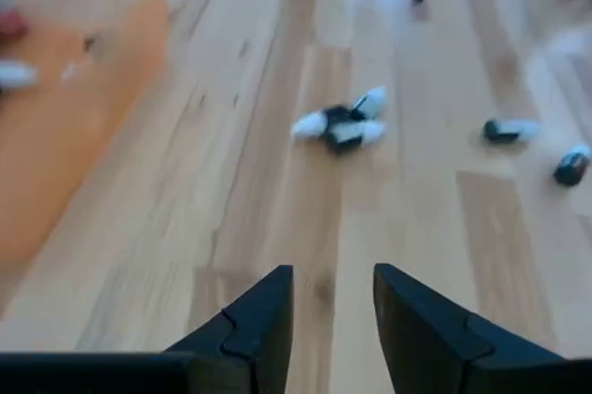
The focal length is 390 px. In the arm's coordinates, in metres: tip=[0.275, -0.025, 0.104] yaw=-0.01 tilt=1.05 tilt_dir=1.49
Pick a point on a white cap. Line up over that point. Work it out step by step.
White cap: pixel (17, 76)
Going straight down, the gripper lands at: (296, 392)
Gap right in the image ≈ -0.217 m
Gap up in the image ≈ 0.210 m
Image right, in the arm's axes = (cos(yaw), sin(yaw)) = (cos(-0.01), sin(-0.01)) = (1.000, -0.010)
Image up, in the arm's axes = (-sin(yaw), cos(yaw)) = (0.010, 1.000)
Move = gap right × image right + gap up × image up = -0.217 × (1.000, -0.010) + 0.210 × (0.010, 1.000) = (-0.215, 0.212) m
New position = tip + move = (0.275, -0.025) + (-0.215, 0.212) = (0.060, 0.187) m
Length of the move = √((-0.215)² + 0.212²) = 0.302 m
Lined up before the move (within 0.02 m)? 0.302 ≥ 0.02, so no
